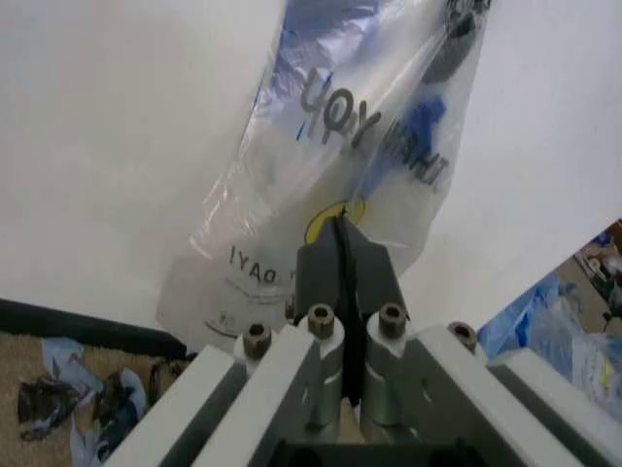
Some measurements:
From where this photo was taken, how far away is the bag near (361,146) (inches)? 11.0 in
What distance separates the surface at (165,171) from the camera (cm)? 33.0 cm
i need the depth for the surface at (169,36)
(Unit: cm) 25.8 cm
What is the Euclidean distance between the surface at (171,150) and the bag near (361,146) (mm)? 189 mm
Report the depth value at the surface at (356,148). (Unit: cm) 27.8 cm
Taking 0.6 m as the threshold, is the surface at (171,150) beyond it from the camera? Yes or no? no
